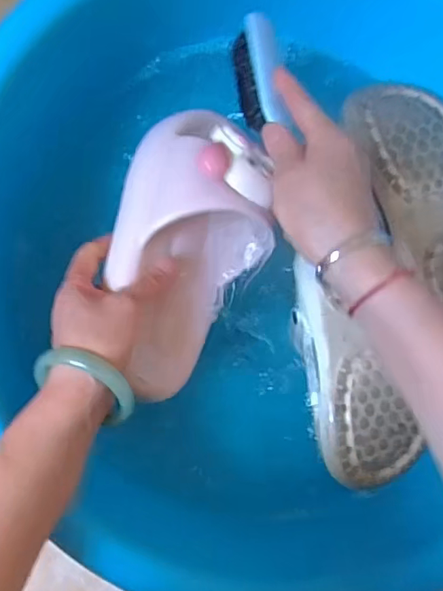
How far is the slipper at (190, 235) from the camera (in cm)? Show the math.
Opposite edges: (221, 116), (152, 402)
Physical span parallel to the image plane ≈ 22.4 cm
Apparent span = √((221 − 152)² + (402 − 116)²) = 294 px
Focal length ≈ 510 px
Depth = focal length × physical span ÷ apparent span = 510 × 22.4 ÷ 294 = 38.9 cm
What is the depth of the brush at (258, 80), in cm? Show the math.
Opposite edges: (249, 13), (269, 123)
Physical span parallel to the image plane ≈ 8.2 cm
Apparent span = √((269 − 249)² + (123 − 13)²) = 112 px
Depth = focal length × physical span ÷ apparent span = 510 × 8.2 ÷ 112 = 37.3 cm
